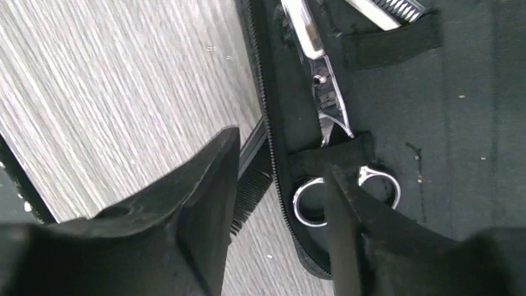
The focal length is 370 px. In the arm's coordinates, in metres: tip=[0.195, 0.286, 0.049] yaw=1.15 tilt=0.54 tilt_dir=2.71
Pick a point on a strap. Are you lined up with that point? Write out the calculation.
Strap: at (376, 49)
Going straight down, the gripper lands at: (279, 144)
Gap right in the picture ~ 0.043 m
Gap up in the picture ~ 0.043 m
Picture right, in the arm's axes = (cos(yaw), sin(yaw)) = (cos(1.15), sin(1.15)) = (0.408, 0.913)
Picture up, in the arm's axes = (-sin(yaw), cos(yaw)) = (-0.913, 0.408)
Move = gap right * picture right + gap up * picture up = 0.043 * (0.408, 0.913) + 0.043 * (-0.913, 0.408) = (-0.022, 0.057) m
Goal = tip + move = (0.195, 0.286) + (-0.022, 0.057) = (0.173, 0.343) m
Length of the move = sqrt((-0.022)**2 + 0.057**2) = 0.061 m
Lined up (within 0.02 m)? 0.061 >= 0.02, so no
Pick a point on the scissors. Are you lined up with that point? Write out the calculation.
Scissors: at (313, 57)
Going straight down, the gripper lands at: (279, 144)
Gap right in the picture ~ 0.015 m
Gap up in the picture ~ 0.041 m
Picture right, in the arm's axes = (cos(yaw), sin(yaw)) = (cos(1.15), sin(1.15)) = (0.408, 0.913)
Picture up, in the arm's axes = (-sin(yaw), cos(yaw)) = (-0.913, 0.408)
Move = gap right * picture right + gap up * picture up = 0.015 * (0.408, 0.913) + 0.041 * (-0.913, 0.408) = (-0.031, 0.030) m
Goal = tip + move = (0.195, 0.286) + (-0.031, 0.030) = (0.164, 0.316) m
Length of the move = sqrt((-0.031)**2 + 0.030**2) = 0.043 m
Lined up (within 0.02 m)? 0.043 >= 0.02, so no
